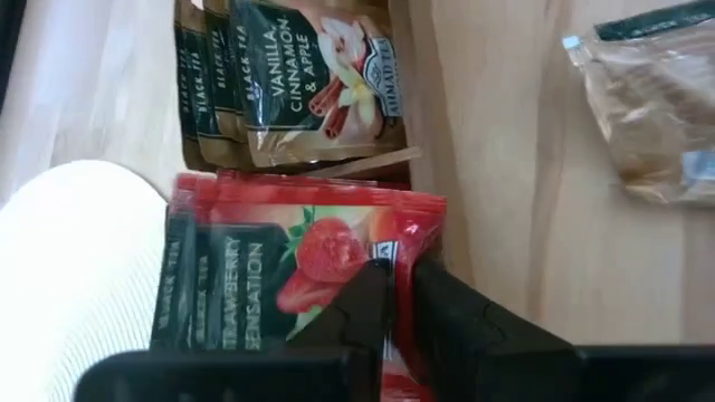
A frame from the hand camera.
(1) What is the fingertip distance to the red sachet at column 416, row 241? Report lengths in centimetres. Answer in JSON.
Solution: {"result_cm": 1.2}
